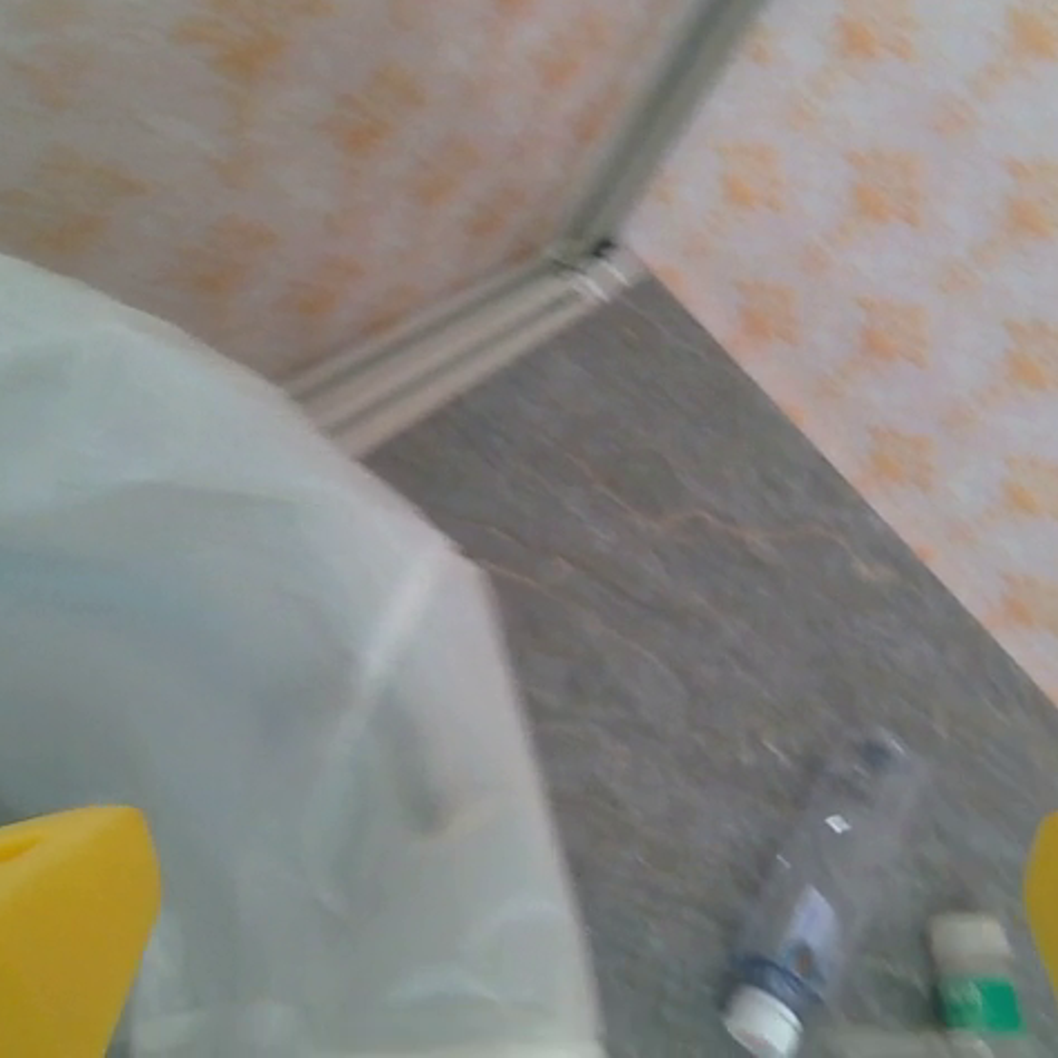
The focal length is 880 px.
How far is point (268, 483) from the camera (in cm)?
16.0
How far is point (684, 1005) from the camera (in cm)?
43.6
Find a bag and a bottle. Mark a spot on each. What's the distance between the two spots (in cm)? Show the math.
Bag: pixel (150, 601), depth ≈ 19.1 cm
Bottle: pixel (815, 907), depth ≈ 45.5 cm
Offset across the image ≈ 28.4 cm
Depth offset = 45.5 - 19.1 = 26.4 cm
Distance = √(offset across the image² + depth offset²) = √(28.4² + 26.4²) = 38.8 cm
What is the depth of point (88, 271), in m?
0.343
